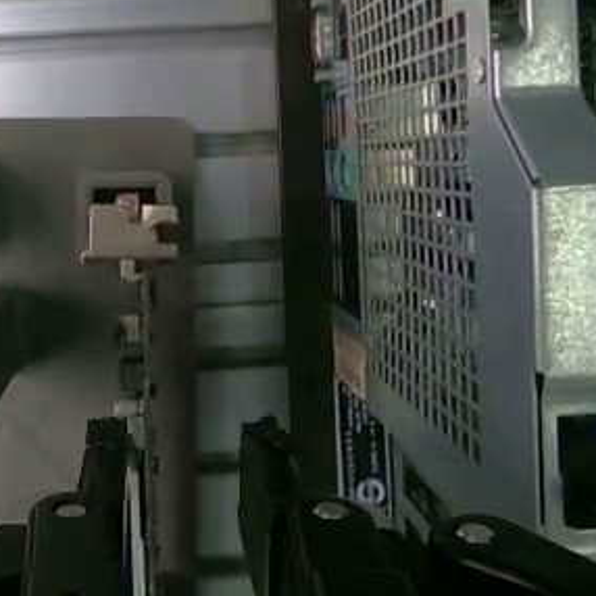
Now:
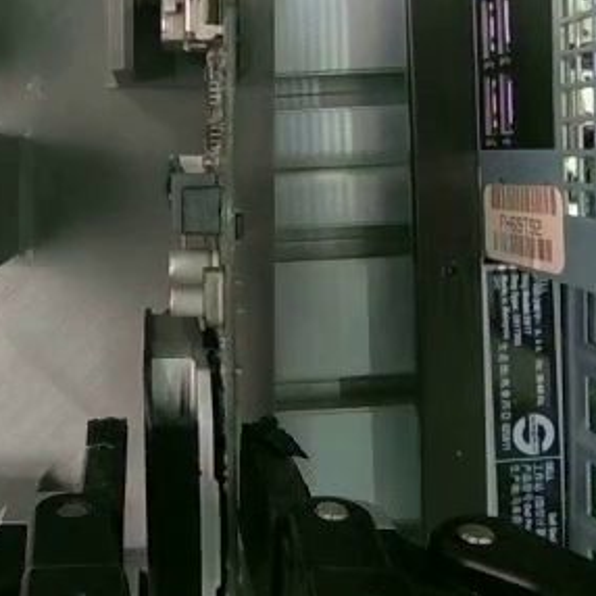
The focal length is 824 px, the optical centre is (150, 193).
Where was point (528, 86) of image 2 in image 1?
[349, 273]
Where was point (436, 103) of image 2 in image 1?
[301, 268]
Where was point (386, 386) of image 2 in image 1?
hidden
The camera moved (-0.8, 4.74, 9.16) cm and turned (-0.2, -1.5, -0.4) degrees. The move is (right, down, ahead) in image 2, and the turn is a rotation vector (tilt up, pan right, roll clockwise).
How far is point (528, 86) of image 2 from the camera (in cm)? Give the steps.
Match in image 1: (349, 273)
Lens distortion: small
Corrected for the turn = (349, 273) rotated by (0.2, 1.5, 0.4) degrees = (371, 272)
Disparity in y = 272 - 86 = 186 px
Pixels from centre = 272 - 193 = 79 px
Depth = (focal length * move down - pixels from centre * move ahead) / disparity = (824 * 4.74 - 79 * 9.16) / 186 = (3905.76 - 723.64) / 186 = 3182.12 / 186 = 17.1 cm
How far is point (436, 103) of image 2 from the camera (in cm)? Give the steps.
Match in image 1: (301, 268)
Lens distortion: small
Corrected for the turn = (301, 268) rotated by (0.2, 1.5, 0.4) degrees = (323, 267)
Disparity in y = 267 - 103 = 164 px
Pixels from centre = 267 - 193 = 74 px
Depth = (focal length * move down - pixels from centre * move ahead) / disparity = (824 * 4.74 - 74 * 9.16) / 164 = (3905.76 - 677.84) / 164 = 3227.92 / 164 = 19.7 cm
